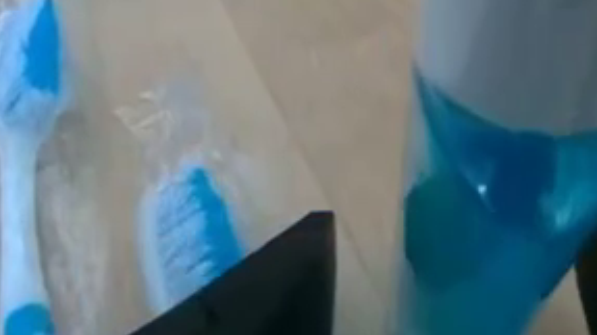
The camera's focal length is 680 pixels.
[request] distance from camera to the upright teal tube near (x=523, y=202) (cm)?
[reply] 5.9
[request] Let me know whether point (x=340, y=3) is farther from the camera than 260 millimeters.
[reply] no
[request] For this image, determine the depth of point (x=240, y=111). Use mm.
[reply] 141
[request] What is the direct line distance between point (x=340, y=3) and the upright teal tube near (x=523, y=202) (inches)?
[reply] 4.3
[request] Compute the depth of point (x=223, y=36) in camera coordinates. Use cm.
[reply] 15.3
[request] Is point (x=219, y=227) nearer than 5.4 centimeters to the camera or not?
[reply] no
